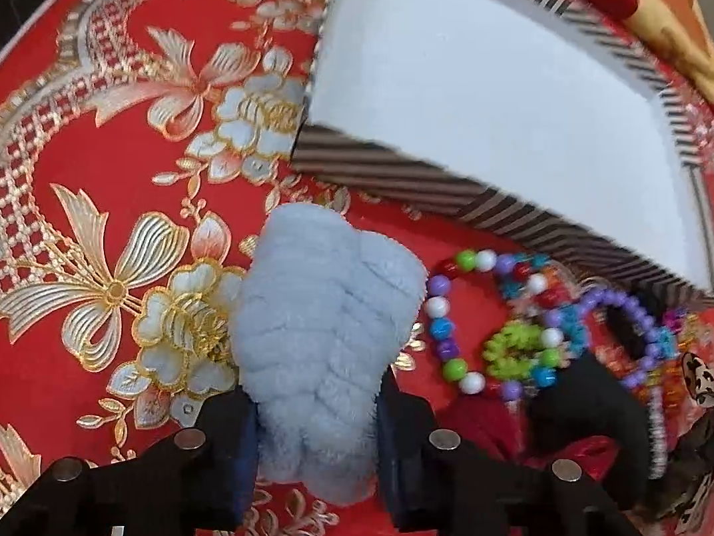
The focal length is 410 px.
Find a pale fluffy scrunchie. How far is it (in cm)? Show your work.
Pixel: (328, 303)
Edges: (229, 327), (384, 370)
Span in pixels = sqrt((384 - 229)^2 + (370 - 327)^2) = 161 px
Actual span ≈ 4.1 cm
Depth = focal length * actual span / span in pixels = 410 * 4.1 / 161 = 10.4 cm
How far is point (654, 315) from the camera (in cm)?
20.0
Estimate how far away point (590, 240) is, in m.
0.164
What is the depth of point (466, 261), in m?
0.172
